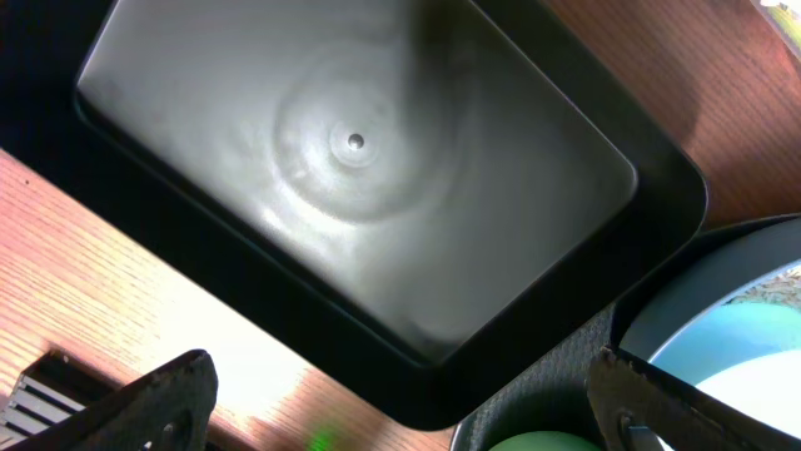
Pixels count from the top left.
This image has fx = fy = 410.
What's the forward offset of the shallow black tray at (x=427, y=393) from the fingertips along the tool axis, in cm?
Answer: 10.1
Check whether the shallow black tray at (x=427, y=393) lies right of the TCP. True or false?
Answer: true
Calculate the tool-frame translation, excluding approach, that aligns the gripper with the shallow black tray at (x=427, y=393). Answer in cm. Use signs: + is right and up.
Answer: 1.5, -12.1
